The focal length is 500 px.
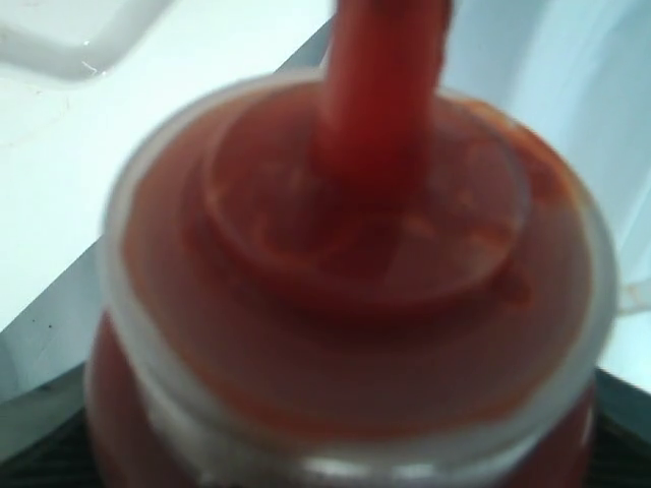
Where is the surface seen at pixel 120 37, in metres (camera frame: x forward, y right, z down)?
(0.250, -0.101, -0.092)

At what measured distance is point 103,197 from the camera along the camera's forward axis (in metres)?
0.397

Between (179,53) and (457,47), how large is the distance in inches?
21.88

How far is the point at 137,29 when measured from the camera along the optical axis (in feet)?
0.837

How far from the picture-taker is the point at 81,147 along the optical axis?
310mm

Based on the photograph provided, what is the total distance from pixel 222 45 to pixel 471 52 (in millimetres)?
518

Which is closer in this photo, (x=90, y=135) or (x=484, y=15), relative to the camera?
(x=90, y=135)

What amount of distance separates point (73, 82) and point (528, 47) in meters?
0.661

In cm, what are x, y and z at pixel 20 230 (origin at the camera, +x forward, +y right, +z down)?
(33.7, -20.2, 0.4)

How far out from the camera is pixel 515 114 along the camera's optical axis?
755 millimetres

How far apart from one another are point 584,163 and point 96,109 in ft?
2.269

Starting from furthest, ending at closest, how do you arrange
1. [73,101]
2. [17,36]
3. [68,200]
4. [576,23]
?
[576,23] > [68,200] > [73,101] > [17,36]

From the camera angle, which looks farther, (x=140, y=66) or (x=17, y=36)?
(x=140, y=66)

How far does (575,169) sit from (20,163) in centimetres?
72.0

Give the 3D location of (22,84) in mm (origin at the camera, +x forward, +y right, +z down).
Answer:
(226, -134, -62)

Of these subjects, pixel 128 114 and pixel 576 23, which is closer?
pixel 128 114

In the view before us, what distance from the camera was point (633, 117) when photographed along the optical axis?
72.2 cm

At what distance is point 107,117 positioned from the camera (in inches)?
11.97

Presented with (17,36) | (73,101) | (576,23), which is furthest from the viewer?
(576,23)

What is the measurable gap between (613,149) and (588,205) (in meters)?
0.087

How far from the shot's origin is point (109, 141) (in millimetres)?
330

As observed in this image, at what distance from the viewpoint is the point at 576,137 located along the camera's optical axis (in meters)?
0.743

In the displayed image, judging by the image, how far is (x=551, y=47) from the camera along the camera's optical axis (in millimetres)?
722
